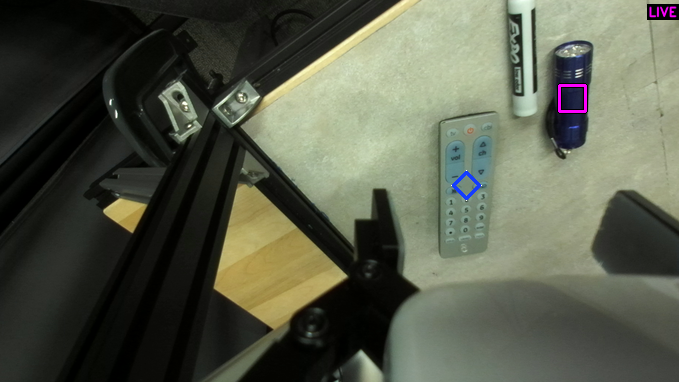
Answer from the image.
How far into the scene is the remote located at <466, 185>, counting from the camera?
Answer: Approx. 33.5 centimetres
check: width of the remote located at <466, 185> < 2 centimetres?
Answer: No
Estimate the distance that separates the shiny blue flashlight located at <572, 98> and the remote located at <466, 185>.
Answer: Approx. 10.4 centimetres
